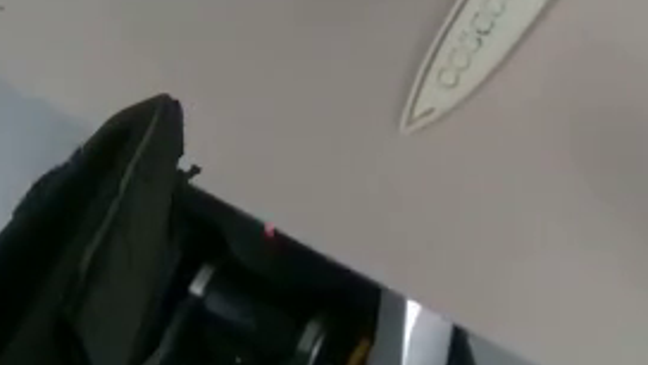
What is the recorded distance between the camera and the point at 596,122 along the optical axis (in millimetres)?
266

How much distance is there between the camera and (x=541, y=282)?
278 millimetres

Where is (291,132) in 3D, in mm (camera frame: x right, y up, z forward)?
(-11, 20, 304)

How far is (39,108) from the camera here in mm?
339

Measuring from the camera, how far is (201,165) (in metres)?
0.318

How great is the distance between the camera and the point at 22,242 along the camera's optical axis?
0.302ft

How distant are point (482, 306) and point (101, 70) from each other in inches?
7.04

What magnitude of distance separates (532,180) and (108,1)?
0.183 meters

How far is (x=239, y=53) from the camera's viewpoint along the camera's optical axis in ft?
1.008

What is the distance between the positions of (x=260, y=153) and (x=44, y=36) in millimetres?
106

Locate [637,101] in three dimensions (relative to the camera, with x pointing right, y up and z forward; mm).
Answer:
(110, 28, 261)

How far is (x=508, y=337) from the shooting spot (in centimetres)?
28.5

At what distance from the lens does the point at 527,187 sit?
277 millimetres

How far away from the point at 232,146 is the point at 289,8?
58 millimetres

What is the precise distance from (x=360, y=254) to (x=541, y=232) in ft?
0.227

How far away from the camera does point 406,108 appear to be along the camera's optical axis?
28.8cm

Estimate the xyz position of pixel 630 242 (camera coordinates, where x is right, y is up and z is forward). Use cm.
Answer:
(10.9, -2.1, 26.7)

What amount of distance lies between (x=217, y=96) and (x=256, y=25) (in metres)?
0.032
